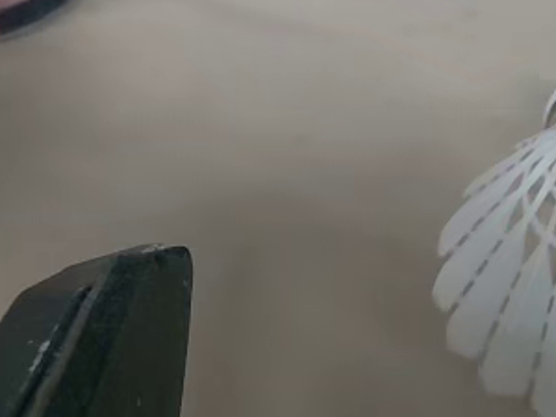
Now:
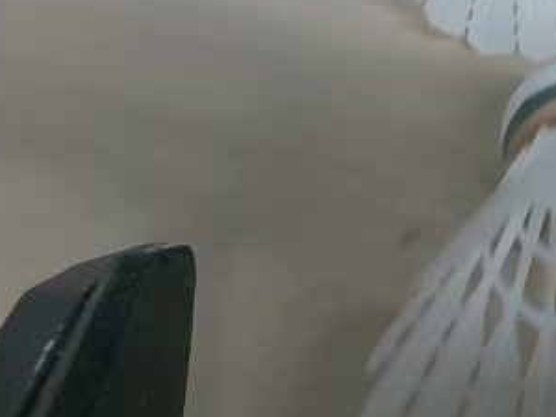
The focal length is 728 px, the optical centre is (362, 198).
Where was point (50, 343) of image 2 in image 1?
on the gripper
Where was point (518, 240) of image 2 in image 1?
moved
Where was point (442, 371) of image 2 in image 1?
moved
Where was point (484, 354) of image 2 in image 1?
moved
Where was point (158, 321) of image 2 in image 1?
on the gripper
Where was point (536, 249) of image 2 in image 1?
moved
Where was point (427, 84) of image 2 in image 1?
out of view
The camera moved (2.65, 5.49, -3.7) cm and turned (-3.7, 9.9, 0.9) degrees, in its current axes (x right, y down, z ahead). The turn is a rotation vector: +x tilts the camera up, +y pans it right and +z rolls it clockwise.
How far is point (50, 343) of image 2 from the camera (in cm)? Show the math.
Same point in image 1: it moves with the camera, so can't triangulate
Depth by eye ≈ 6.7 cm
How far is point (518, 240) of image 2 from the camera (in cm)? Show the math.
Same point in image 1: it moved, so can't triangulate
Depth by eye ≈ 12.6 cm
